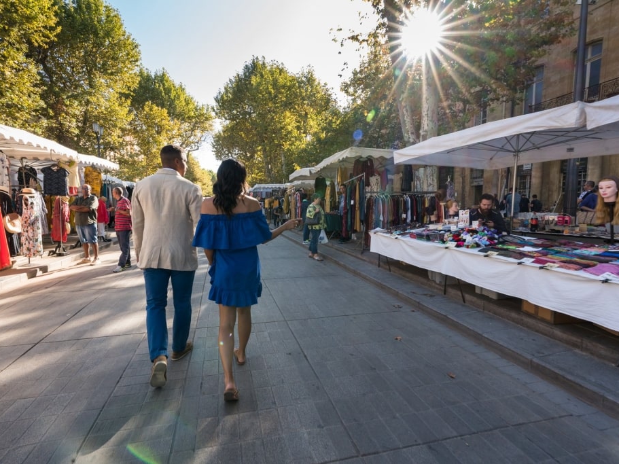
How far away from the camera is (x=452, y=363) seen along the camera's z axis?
3.41 meters

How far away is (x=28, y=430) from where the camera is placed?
91.1 inches

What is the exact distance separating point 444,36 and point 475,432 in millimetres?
11518

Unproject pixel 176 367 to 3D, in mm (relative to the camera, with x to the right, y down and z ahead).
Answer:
(-1328, 1351, 3239)

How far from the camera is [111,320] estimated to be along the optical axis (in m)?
4.51

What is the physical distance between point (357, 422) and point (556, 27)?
46.7 ft

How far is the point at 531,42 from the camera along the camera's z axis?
1053cm

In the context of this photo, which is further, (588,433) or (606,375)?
(606,375)

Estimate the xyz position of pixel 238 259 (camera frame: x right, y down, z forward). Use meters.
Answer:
(-0.59, 0.22, 2.69)

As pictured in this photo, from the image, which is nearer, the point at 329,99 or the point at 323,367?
the point at 323,367

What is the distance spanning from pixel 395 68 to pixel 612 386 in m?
11.0

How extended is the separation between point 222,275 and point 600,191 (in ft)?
19.2

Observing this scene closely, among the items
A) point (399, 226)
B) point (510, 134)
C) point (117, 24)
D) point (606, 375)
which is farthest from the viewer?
point (117, 24)

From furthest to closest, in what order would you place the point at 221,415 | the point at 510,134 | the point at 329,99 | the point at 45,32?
the point at 329,99 > the point at 45,32 > the point at 510,134 > the point at 221,415

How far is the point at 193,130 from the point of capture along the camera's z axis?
1378 inches

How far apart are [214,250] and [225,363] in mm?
940

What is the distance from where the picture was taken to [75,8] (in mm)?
18373

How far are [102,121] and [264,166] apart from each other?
1849 cm

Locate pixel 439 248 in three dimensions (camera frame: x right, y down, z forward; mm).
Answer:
(2100, 264, 5400)

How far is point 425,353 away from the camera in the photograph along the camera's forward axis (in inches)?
143

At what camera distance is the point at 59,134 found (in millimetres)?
18680

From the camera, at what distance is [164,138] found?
2641cm

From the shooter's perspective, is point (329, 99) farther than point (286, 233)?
Yes
